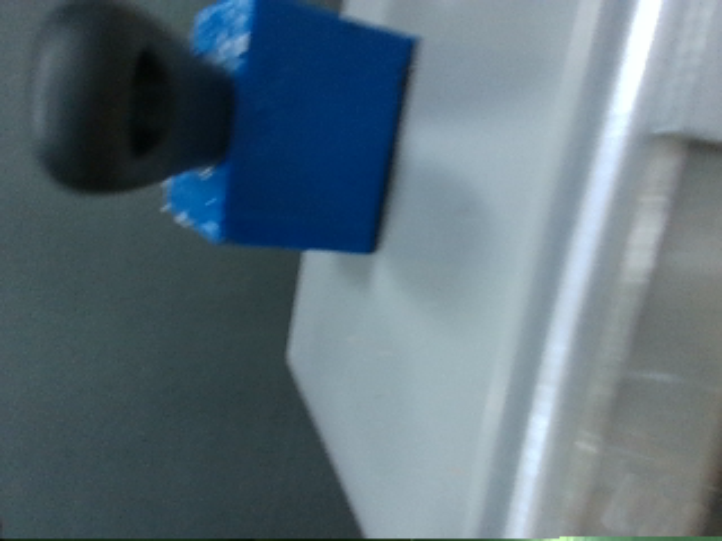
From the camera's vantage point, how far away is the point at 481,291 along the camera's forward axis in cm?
11.0

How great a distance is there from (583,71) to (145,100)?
5.6 cm

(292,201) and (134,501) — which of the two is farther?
(134,501)

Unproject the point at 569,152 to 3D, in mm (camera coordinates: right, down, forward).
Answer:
(26, -16, 92)

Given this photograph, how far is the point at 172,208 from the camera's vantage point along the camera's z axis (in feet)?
0.56

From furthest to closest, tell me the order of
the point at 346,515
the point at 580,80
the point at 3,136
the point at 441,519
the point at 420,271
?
the point at 346,515, the point at 3,136, the point at 420,271, the point at 441,519, the point at 580,80

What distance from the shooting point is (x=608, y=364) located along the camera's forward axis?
9.0 centimetres

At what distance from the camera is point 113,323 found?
48.4 centimetres

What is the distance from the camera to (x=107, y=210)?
453mm

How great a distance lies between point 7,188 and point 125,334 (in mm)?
123

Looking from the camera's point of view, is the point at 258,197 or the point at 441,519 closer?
the point at 441,519

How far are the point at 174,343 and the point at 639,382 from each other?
448 millimetres

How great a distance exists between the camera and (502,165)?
0.11 metres

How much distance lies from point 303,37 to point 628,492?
0.10 metres

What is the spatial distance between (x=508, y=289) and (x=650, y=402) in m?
0.02

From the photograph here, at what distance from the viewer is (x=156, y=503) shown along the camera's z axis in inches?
21.59

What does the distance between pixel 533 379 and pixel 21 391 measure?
47.9cm

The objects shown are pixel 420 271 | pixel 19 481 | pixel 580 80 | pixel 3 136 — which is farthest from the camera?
pixel 19 481

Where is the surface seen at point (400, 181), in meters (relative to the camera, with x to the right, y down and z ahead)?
(0.006, -0.020, 0.155)

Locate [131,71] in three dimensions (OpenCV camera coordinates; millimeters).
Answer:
(-27, -22, 77)

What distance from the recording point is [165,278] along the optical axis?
480 mm

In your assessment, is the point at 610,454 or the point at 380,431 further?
the point at 380,431

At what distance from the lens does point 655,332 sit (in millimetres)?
89
